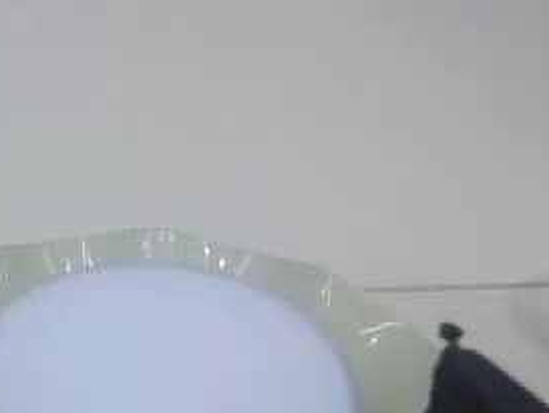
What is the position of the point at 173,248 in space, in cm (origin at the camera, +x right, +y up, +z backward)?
(-4.1, -1.8, -40.7)

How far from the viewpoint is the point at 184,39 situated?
0.79m

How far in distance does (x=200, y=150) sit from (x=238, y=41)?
21.1cm

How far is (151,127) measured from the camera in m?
0.64

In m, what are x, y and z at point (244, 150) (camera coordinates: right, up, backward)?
(-0.019, 0.035, -0.621)

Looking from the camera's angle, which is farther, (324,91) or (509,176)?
(324,91)

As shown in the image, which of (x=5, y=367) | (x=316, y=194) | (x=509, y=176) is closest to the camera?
(x=5, y=367)

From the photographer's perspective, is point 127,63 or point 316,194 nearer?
point 316,194

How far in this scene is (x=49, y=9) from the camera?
0.82 m

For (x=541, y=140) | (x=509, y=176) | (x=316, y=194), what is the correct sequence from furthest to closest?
(x=541, y=140) → (x=509, y=176) → (x=316, y=194)

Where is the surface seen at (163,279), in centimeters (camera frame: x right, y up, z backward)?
(-1.2, -0.8, -10.9)

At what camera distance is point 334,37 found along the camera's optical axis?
32.79 inches

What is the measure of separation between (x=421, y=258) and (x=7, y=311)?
0.44 meters

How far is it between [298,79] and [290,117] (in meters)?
0.07

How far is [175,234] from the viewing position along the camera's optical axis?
408mm

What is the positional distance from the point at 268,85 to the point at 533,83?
0.20m

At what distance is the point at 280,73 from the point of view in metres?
0.75

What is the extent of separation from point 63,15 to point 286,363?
76.1 centimetres

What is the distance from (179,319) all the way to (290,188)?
0.48m

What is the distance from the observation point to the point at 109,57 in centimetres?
74.0

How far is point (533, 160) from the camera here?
654mm

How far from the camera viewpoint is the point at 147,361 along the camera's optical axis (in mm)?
96
